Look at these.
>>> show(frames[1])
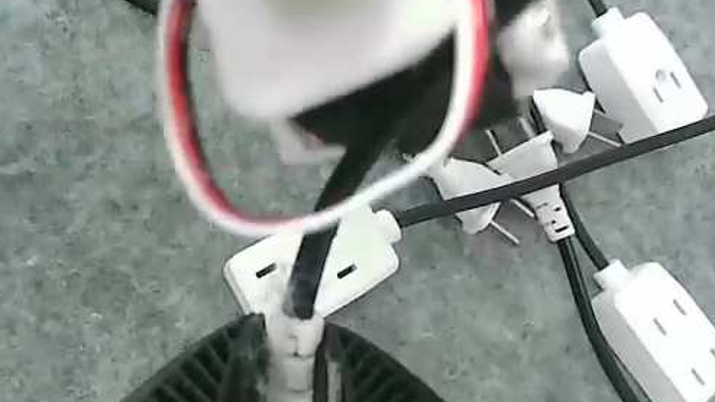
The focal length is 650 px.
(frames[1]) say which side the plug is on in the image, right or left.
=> right
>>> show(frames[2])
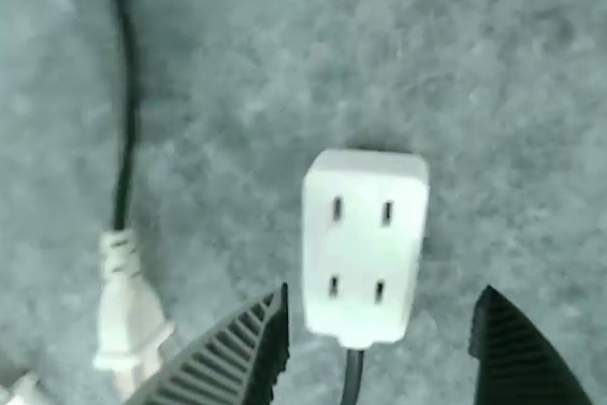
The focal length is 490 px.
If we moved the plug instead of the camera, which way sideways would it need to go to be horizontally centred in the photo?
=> right
